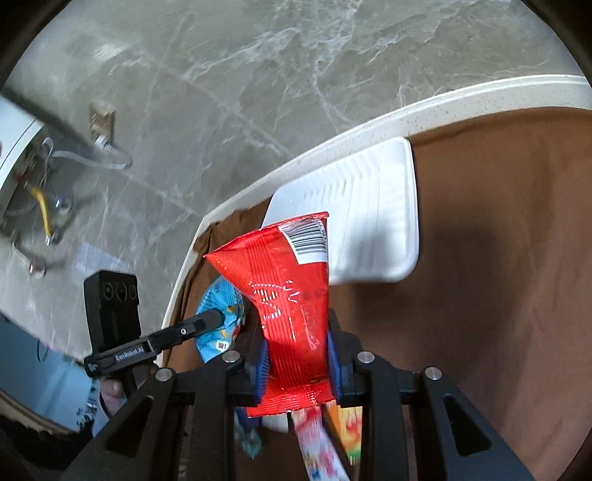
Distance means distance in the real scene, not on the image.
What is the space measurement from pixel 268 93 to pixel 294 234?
0.883ft

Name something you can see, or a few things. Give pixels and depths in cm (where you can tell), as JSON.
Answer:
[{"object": "red snack packet", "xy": [289, 296], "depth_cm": 10.4}, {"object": "brown cloth", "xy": [500, 259]}, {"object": "blue packet", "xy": [229, 313], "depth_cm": 20.2}, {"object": "white tray", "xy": [370, 222], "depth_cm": 26.9}]

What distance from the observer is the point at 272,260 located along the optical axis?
0.108 meters

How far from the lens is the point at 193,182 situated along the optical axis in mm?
529

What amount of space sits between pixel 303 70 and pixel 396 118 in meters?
0.134

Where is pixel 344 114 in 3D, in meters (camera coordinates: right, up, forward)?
(0.067, 0.200, 0.270)

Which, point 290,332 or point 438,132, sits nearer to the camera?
point 290,332

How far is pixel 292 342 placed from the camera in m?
0.101

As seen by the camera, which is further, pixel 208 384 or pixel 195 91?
pixel 195 91

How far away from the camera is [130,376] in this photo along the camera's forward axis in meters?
0.146

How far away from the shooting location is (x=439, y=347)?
16.1 cm

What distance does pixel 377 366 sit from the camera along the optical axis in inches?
2.83

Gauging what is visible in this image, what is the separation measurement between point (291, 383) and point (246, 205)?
0.501m

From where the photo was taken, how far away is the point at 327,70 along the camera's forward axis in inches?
8.27

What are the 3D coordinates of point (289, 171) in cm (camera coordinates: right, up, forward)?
(-1.5, 15.7, 40.0)

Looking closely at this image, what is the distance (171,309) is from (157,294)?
0.209 feet

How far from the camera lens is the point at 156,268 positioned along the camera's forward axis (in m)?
0.605

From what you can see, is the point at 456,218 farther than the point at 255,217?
No
